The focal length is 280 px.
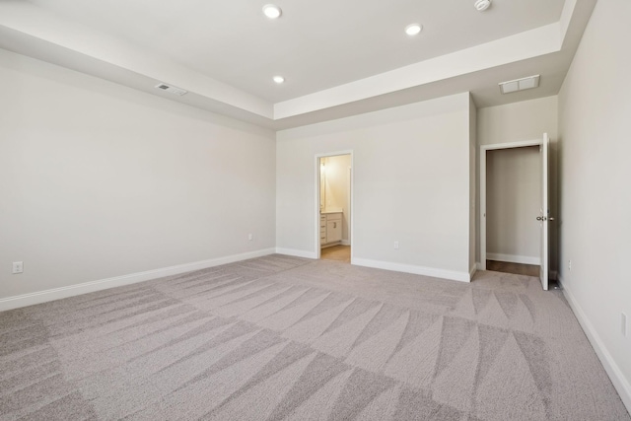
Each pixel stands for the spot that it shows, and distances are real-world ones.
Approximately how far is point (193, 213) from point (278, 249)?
6.86 feet

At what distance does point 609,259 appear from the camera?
1.89 meters

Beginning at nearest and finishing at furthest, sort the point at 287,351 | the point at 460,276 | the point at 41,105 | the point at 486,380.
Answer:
the point at 486,380, the point at 287,351, the point at 41,105, the point at 460,276

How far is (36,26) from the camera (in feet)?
8.56

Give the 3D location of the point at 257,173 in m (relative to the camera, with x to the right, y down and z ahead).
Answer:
(-1.17, -0.76, 5.60)

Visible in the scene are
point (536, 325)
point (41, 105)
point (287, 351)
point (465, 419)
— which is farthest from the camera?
point (41, 105)

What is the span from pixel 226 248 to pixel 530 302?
14.6 feet

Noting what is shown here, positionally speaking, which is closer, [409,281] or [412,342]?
[412,342]

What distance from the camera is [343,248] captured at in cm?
688

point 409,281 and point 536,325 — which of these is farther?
point 409,281

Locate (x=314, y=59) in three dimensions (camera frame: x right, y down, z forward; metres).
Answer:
(-0.02, -1.93, 3.54)

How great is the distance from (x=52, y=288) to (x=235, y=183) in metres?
2.85

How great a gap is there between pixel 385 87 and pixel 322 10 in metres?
1.55

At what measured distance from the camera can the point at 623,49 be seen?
1.67 m

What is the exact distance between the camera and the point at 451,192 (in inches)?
158

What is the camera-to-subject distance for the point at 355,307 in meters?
2.95

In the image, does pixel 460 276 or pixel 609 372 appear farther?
pixel 460 276

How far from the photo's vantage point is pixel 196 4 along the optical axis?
258cm

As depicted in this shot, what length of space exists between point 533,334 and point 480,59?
9.56 ft

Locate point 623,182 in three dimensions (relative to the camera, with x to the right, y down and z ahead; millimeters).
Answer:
(1851, -166, 1665)

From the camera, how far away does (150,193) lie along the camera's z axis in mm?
3965

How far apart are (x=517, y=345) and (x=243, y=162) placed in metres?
4.74

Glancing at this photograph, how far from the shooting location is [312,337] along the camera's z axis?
2277 millimetres
